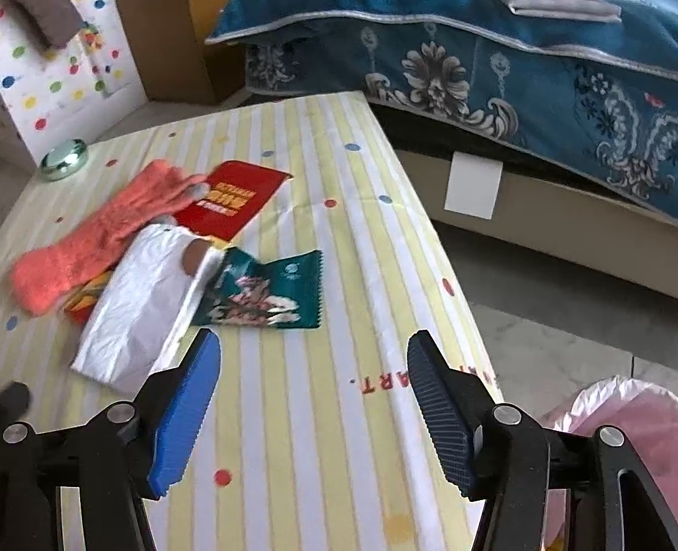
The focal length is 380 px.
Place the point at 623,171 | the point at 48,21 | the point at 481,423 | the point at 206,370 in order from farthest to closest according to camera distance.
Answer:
the point at 48,21, the point at 623,171, the point at 206,370, the point at 481,423

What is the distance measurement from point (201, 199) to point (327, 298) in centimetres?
14.7

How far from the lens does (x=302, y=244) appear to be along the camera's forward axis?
0.265 metres

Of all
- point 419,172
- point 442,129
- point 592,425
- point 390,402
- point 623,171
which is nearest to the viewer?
point 390,402

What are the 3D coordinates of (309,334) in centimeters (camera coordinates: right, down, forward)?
(-1.7, 3.4, 22.0)

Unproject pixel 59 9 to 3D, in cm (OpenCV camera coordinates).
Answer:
(-88.4, -83.4, 74.9)

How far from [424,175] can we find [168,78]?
49.04 inches

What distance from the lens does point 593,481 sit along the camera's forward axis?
56mm

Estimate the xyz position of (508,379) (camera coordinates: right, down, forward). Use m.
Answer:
(0.294, 0.183, 0.603)

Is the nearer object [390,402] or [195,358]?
[195,358]

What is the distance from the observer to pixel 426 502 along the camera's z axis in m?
0.156

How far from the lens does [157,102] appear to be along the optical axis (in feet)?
4.557

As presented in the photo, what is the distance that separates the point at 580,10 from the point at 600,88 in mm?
98

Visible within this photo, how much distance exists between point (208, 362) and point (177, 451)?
0.109 feet

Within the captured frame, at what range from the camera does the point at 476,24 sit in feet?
1.103

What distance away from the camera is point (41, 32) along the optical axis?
792 mm

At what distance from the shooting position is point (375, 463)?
0.171m

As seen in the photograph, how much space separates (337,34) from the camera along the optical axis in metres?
0.449

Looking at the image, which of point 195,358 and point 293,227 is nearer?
point 195,358

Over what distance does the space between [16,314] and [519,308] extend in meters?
0.765

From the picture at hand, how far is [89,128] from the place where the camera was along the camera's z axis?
1.208 meters

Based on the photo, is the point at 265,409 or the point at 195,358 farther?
the point at 265,409

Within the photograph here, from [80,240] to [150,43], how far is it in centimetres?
136.1
